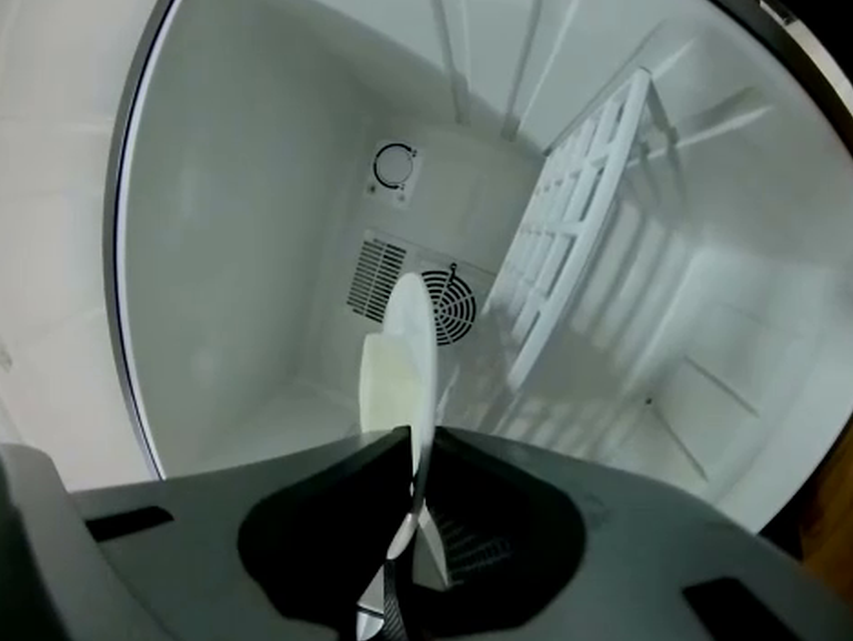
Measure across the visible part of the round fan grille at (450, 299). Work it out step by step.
Real span ≈ 6.8 cm
Edges: (444, 270), (460, 337)
Apparent span = √((460 - 444)² + (337 - 270)²) = 69 px
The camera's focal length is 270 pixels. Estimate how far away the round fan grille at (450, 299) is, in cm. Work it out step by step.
Depth = focal length × real span / apparent span = 270 × 6.8 / 69 = 26.6 cm
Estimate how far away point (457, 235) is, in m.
0.25
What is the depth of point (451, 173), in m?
0.24
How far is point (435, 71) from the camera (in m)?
0.14
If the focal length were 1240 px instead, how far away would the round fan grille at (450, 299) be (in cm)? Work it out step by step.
Depth = focal length × real span / apparent span = 1240 × 6.8 / 69 = 122.2 cm
